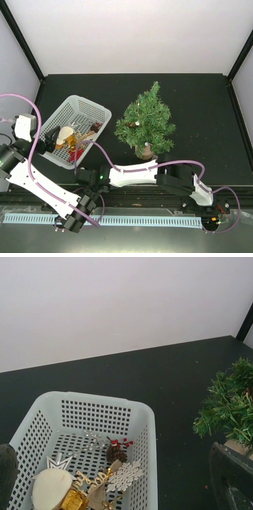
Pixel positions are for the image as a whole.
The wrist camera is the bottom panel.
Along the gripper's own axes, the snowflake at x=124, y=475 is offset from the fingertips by 1in to the right, 10in down and 8in forward.
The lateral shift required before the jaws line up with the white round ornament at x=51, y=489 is 5in to the left.
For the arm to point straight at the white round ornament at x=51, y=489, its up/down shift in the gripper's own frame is 11in down.
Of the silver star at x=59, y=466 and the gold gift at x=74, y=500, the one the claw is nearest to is the gold gift.
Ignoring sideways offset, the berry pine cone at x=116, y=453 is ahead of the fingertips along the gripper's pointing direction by 10in.
